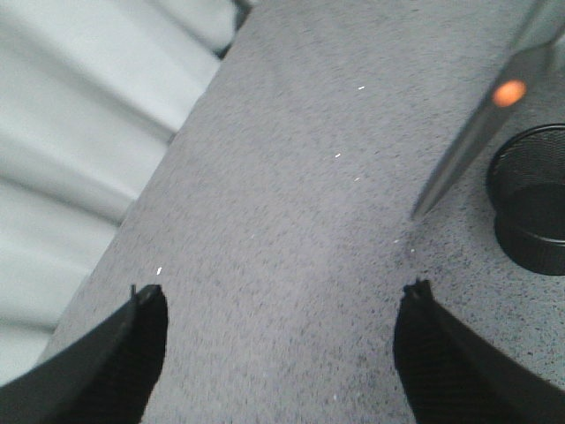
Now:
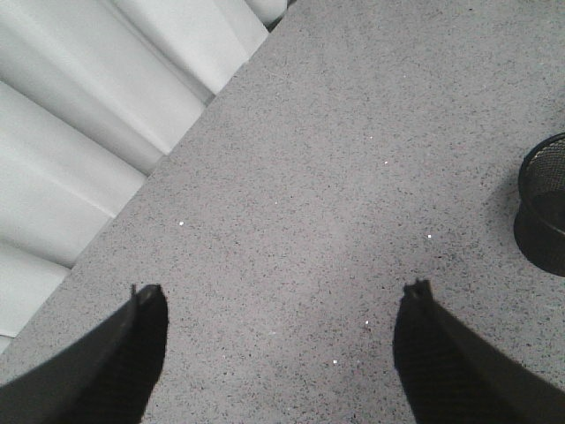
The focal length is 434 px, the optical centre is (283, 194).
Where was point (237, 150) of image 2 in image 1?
[205, 187]
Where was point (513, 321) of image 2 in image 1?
[510, 329]
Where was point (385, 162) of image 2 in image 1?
[356, 179]
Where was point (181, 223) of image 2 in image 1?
[159, 269]
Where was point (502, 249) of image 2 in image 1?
[488, 255]
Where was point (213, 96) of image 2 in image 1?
[174, 134]
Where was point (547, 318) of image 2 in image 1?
[545, 322]
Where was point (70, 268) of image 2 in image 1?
[51, 334]
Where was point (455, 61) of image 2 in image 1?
[410, 65]
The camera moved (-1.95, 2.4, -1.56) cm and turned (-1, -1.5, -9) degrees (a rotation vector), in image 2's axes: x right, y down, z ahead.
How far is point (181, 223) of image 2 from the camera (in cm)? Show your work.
Match in image 1: (159, 269)
Lens distortion: small
With the camera's turn undone = (159, 269) rotated by (1, 1.5, 9) degrees = (162, 242)
Disparity in x = 162 − 181 = -19 px
Pixels from centre = 162 − 283 = -121 px
Depth = (focal length × move right − pixels from centre × move ahead) ÷ disparity = (434 × (-1.95) − (-121) × (-1.56)) ÷ (-19) = (-846.3 − 188.76) ÷ (-19) = -1035.06 ÷ (-19) = 54.5 cm
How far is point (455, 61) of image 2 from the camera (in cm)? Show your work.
Match in image 1: (410, 65)
Lens distortion: small
With the camera's turn undone = (410, 65) rotated by (1, 1.5, 9) degrees = (443, 78)
Disparity in y = 78 − 61 = 17 px
Pixels from centre = 78 − 194 = -116 px
Depth = (focal length × move down − pixels from centre × move ahead) ÷ disparity = (434 × 2.4 − (-116) × (-1.56)) ÷ 17 = (1041.6 − 180.96) ÷ 17 = 860.64 ÷ 17 = 50.6 cm
